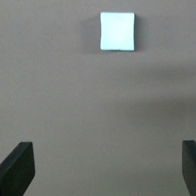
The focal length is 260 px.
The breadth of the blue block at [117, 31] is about 5.9 cm.
